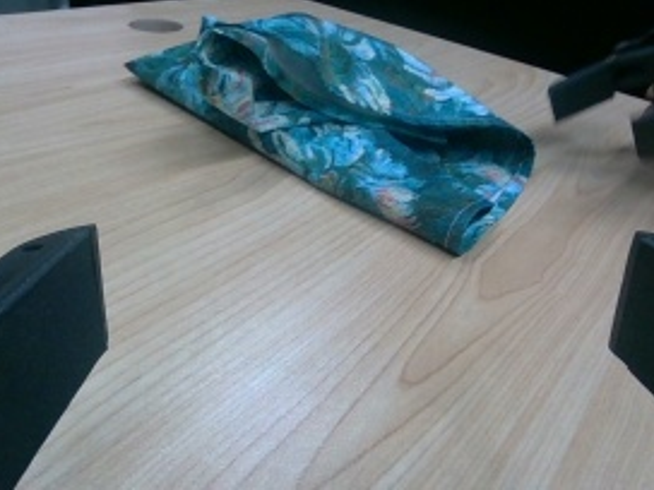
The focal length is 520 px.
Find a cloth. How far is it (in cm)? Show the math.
Pixel: (325, 99)
Edge pixels: (204, 26), (508, 206)
Apparent size = √((508 − 204)² + (206 − 26)²) = 353 px
Physical size ≈ 18.0 cm
Distance = focal length × physical size / apparent size = 520 × 18.0 / 353 = 26.5 cm
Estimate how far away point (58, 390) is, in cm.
7.6
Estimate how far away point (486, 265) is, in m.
0.222
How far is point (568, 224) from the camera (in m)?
0.258
